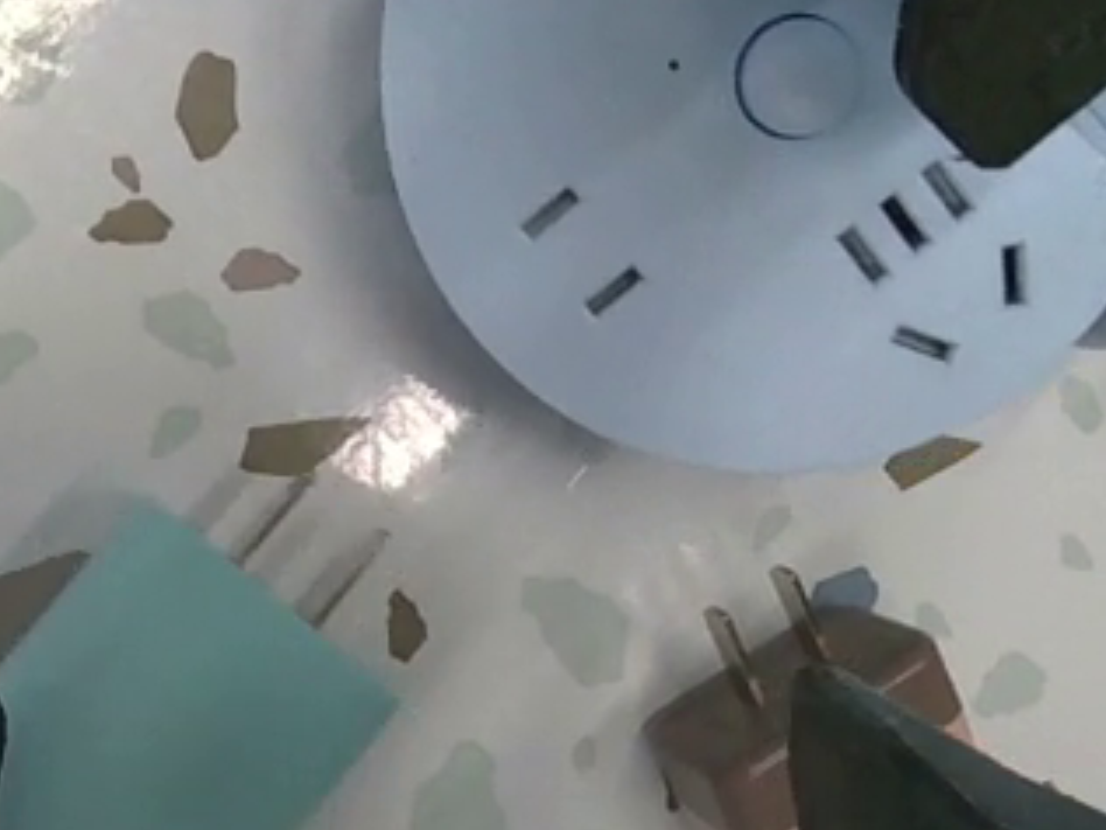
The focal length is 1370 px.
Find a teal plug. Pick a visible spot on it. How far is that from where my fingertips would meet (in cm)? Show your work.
Where the fingertips would meet: at (387, 695), depth ≈ 14.8 cm
Teal plug: at (187, 719), depth ≈ 16.3 cm
Ahead = object depth - fingertip depth = 16.3 - 14.8 = 1.5 cm
Right of the fingertips ≈ -2.5 cm
Down from the fingertips ≈ 0.5 cm
Distance = √(ahead² + right² + down²) = √(1.5² + (-2.5)² + 0.5²) = 3.0 cm
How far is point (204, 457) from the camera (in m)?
0.188
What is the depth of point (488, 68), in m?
0.162
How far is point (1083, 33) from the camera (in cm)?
11.6
